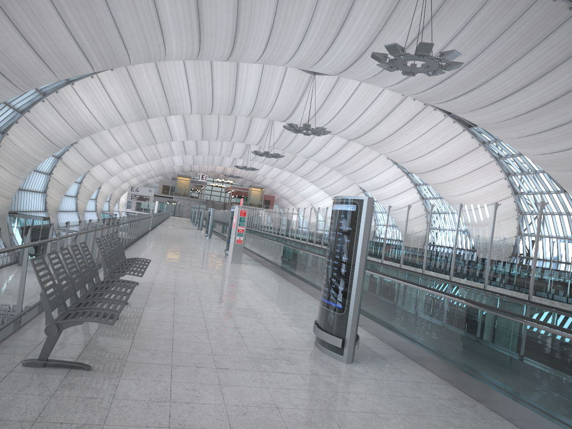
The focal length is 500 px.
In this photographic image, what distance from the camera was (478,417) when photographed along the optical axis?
4.33 metres

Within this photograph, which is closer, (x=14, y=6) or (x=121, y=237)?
(x=121, y=237)

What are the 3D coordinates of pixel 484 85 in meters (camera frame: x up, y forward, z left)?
(7.85, 30.21, -12.08)

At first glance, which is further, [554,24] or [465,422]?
[554,24]

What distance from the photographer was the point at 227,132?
63.1 meters

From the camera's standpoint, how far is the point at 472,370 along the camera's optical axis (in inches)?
201

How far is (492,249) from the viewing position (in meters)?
7.47

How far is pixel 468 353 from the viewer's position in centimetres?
520

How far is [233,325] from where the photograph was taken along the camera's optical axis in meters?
6.68

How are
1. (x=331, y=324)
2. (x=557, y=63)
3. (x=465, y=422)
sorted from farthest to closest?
(x=557, y=63) → (x=331, y=324) → (x=465, y=422)

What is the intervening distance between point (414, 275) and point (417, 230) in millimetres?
1087

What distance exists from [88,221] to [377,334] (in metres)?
5.51

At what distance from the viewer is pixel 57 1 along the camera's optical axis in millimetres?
22661

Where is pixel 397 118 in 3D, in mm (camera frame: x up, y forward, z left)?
(8815, 45319, -10195)

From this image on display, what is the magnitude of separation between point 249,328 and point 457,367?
2.70m

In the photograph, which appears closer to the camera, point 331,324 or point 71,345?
point 71,345

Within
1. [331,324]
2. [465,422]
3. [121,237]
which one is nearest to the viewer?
[465,422]

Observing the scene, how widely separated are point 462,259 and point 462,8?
21.2m

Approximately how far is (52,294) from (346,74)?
31589 mm

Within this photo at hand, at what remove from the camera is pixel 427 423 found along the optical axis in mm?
4006

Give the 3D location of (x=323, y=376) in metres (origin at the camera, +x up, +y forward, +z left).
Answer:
(-1.61, 4.93, -0.38)

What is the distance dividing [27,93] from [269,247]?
2895 centimetres

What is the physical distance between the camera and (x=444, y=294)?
226 inches
